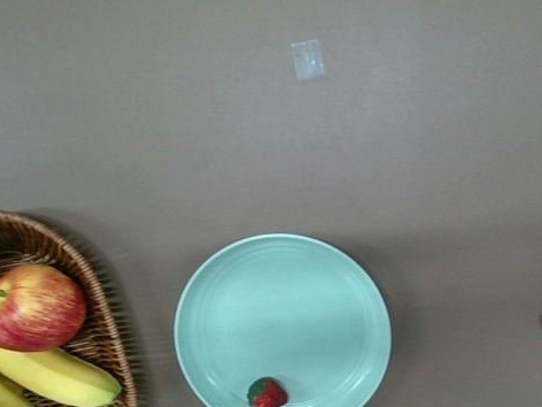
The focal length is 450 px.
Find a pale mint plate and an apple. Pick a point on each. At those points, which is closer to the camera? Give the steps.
Pale mint plate: pixel (283, 321), depth ≈ 42.4 cm
Apple: pixel (31, 308), depth ≈ 35.1 cm
Comparison: 35.1 < 42.4
Closer to the camera: apple
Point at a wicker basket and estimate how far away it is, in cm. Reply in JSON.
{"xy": [106, 356], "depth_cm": 42.4}
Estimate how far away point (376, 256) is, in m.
0.415
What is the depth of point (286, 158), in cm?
39.8
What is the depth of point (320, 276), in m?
0.413
